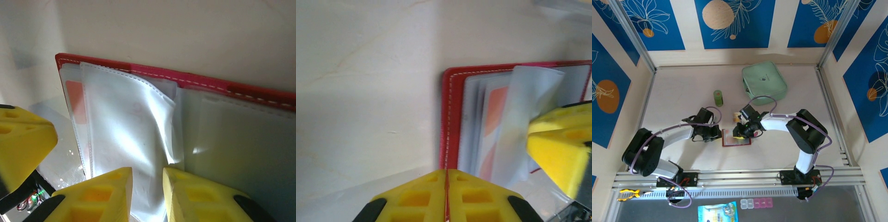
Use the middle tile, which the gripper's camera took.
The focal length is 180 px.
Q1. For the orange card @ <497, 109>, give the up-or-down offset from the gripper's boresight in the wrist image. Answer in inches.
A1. 0.9 inches up

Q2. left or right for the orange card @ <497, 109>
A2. right

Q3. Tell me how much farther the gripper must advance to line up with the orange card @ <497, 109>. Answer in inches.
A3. 1.4 inches

